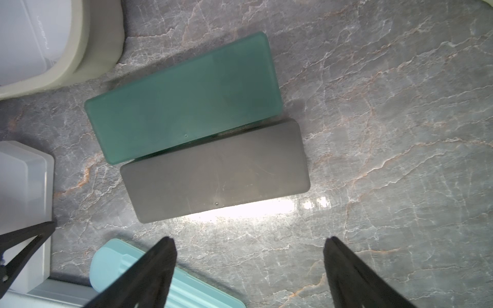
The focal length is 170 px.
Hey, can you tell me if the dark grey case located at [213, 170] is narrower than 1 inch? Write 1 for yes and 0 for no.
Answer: 0
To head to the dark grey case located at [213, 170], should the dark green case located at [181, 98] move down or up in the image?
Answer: Down
